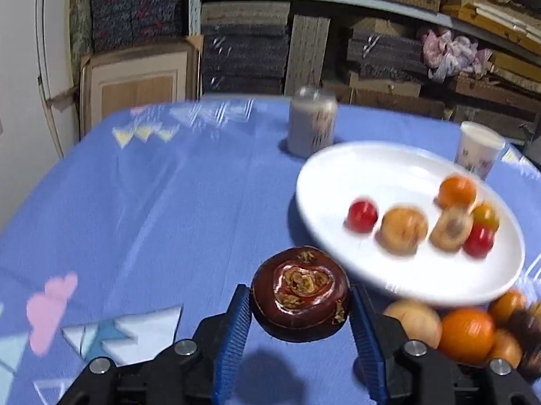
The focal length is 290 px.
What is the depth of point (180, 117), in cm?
48.4
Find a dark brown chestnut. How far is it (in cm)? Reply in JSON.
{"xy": [301, 294], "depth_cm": 10.9}
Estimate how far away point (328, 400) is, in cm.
16.3
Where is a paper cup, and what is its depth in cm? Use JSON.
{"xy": [480, 148], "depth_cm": 33.4}
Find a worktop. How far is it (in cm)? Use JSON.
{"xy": [137, 212], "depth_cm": 28.6}
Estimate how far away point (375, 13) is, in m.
1.073
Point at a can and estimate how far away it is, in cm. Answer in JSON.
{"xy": [312, 122], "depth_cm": 36.1}
